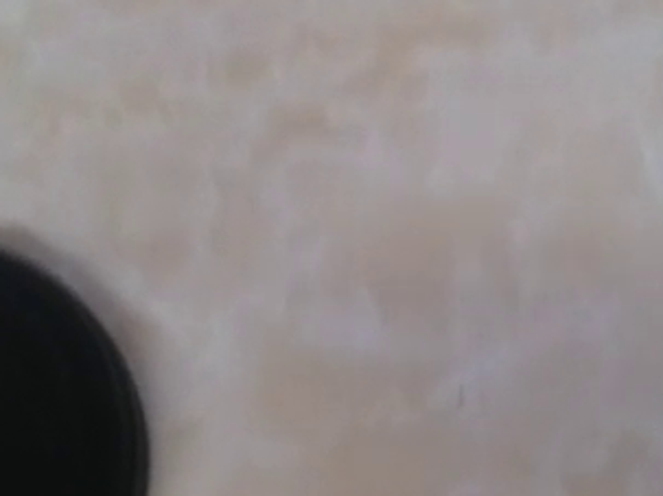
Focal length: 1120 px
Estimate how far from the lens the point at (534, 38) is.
295 mm
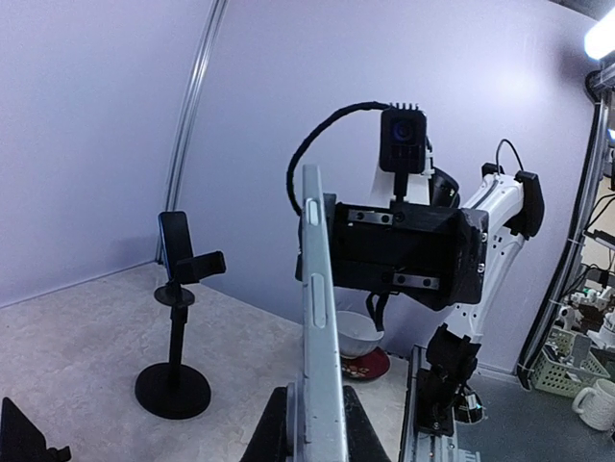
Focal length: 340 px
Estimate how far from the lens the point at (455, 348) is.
493 mm
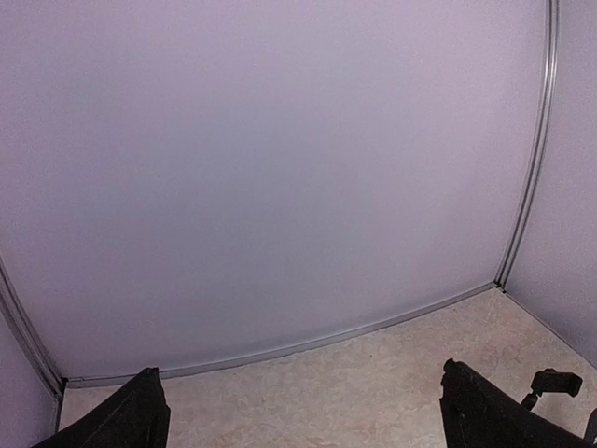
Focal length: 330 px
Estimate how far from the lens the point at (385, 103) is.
512 mm
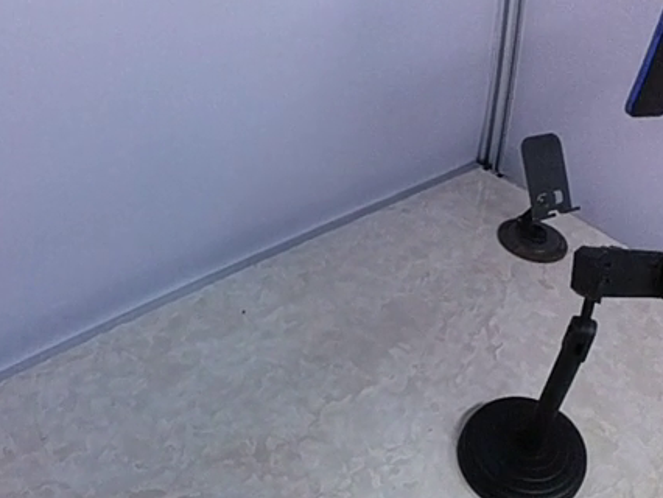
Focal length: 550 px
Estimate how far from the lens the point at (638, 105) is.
417 mm
